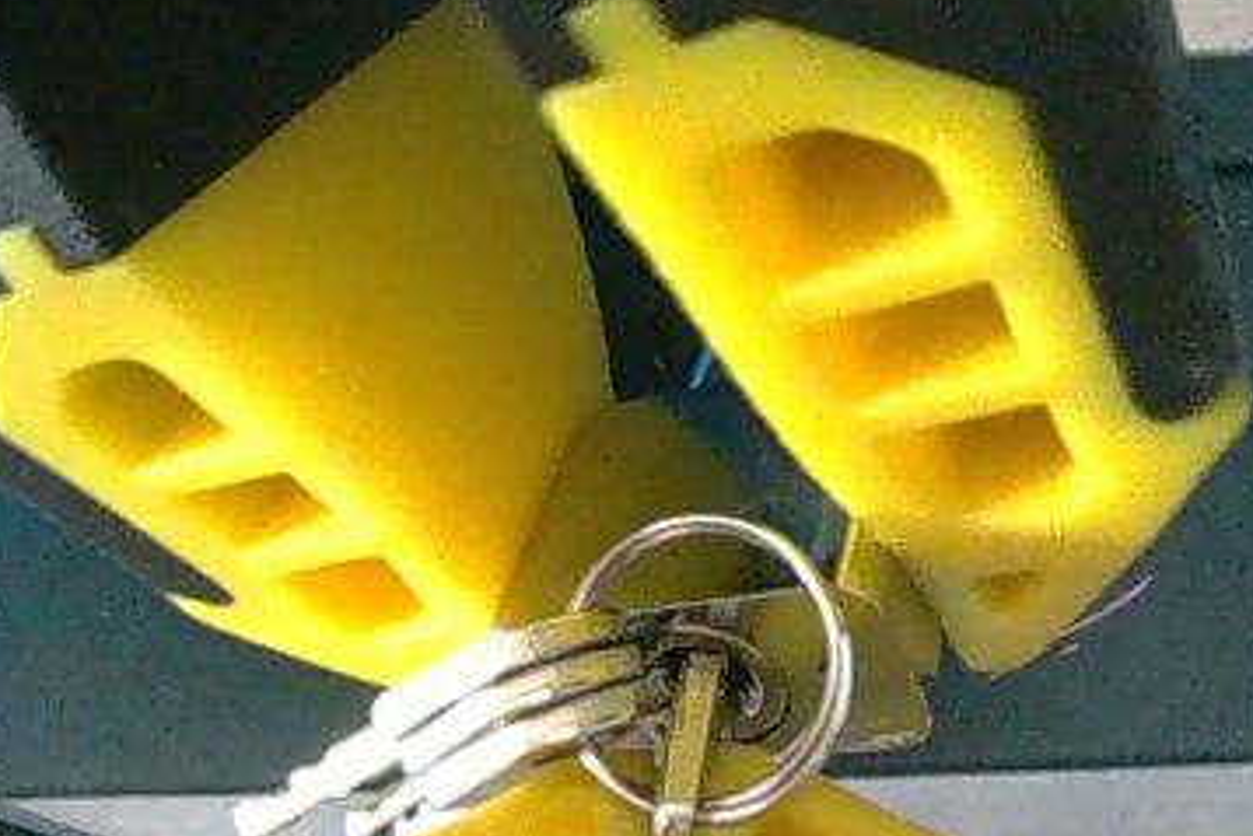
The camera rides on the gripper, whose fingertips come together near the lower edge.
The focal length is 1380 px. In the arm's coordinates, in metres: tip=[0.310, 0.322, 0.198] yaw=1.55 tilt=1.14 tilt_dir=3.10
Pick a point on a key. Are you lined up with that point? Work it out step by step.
Key: pixel (677, 781)
Where the gripper would land, going straight down: (680, 830)
Gap right in the picture ≈ -0.001 m
Gap up in the picture ≈ -0.001 m
Picture right, in the arm's axes = (cos(yaw), sin(yaw)) = (cos(1.55), sin(1.55)) = (0.021, 1.000)
Picture up, in the arm's axes = (-sin(yaw), cos(yaw)) = (-1.000, 0.021)
Move = gap right × picture right + gap up × picture up = -0.001 × (0.021, 1.000) + (-0.001) × (-1.000, 0.021) = (0.001, -0.001) m
Goal = tip + move = (0.310, 0.322) + (0.001, -0.001) = (0.311, 0.321) m
Distance to move = √(0.001² + (-0.001)²) = 0.001 m
Lined up (within 0.02 m)? 0.001 < 0.02, so yes
